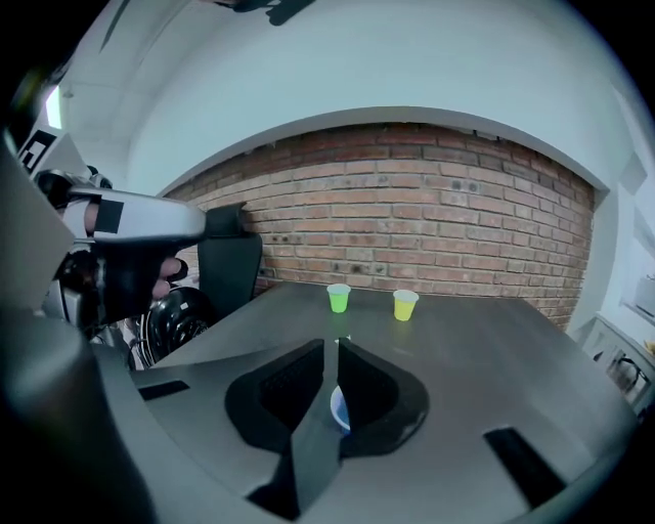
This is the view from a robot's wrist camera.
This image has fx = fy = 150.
Depth of point column 350, row 310 from the viewer? [centimeters] A rough figure will do. Reply in plain English.
Point column 350, row 310 lies at roughly 48cm from the camera.
How far is point column 426, row 154 from me, looking through this camera? [centimeters] A rough figure will do. Reply in plain English.
The depth of point column 426, row 154 is 43cm.
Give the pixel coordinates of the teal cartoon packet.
I don't see a teal cartoon packet.
